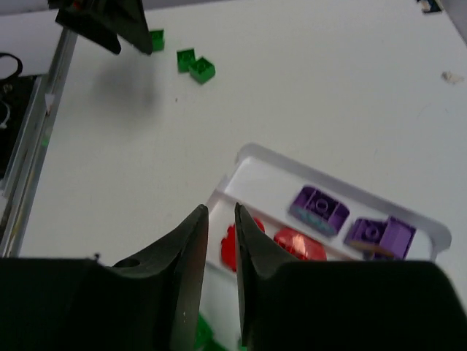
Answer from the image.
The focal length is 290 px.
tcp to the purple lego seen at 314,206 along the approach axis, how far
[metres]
0.107 metres
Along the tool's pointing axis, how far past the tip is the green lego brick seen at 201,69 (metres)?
0.357 metres
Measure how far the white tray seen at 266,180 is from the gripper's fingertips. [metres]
0.248 metres
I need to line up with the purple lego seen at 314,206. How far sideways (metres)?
0.100 metres right
